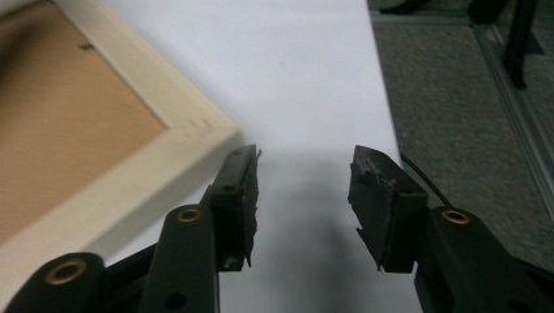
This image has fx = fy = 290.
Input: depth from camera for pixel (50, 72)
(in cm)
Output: Pixel (50, 72) has a depth from the camera of 18.5cm.
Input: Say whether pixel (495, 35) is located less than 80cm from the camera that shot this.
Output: no
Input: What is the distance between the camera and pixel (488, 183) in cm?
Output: From the viewpoint of this photo, pixel (488, 183) is 72.2cm away.
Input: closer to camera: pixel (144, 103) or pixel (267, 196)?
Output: Of pixel (144, 103) and pixel (267, 196), the camera is closer to pixel (267, 196).
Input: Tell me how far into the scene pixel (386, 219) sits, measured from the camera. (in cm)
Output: Measured from the camera, pixel (386, 219) is 7.3cm away.
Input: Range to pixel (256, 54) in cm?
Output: The scene depth at pixel (256, 54) is 18.3cm.
